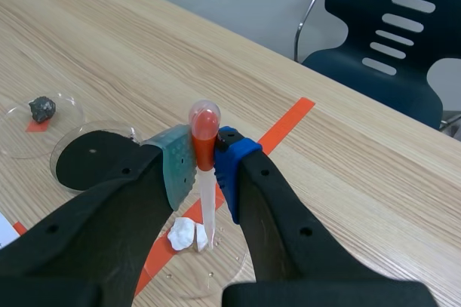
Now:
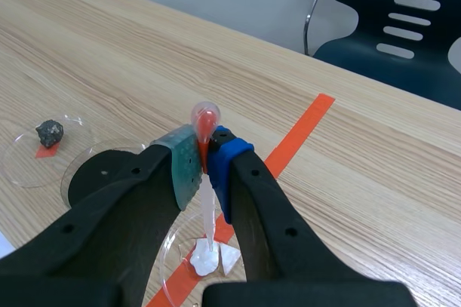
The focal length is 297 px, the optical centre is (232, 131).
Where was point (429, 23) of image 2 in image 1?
[412, 43]
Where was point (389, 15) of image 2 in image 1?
[376, 32]
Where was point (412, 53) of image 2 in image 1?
[394, 70]
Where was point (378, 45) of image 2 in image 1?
[364, 59]
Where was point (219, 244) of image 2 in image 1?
[195, 224]
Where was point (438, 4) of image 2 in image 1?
[422, 26]
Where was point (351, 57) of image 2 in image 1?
[337, 68]
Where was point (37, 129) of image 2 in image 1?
[30, 104]
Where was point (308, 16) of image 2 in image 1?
[301, 24]
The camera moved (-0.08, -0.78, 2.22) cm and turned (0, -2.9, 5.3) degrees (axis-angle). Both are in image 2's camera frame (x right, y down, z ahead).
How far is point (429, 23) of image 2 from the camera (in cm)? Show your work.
In image 1: (412, 43)
Lens distortion: small
Corrected for the turn = (412, 43) rotated by (0, 2.9, -5.3) degrees = (424, 23)
Parallax in x = 424 - 429 = -5 px, too small to triangulate
Depth ~ 77.8 cm
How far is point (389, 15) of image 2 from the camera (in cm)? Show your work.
In image 1: (376, 32)
Lens distortion: small
Corrected for the turn = (376, 32) rotated by (0, 2.9, -5.3) degrees = (385, 16)
Parallax in x = 385 - 389 = -4 px, too small to triangulate
Depth ~ 82.1 cm
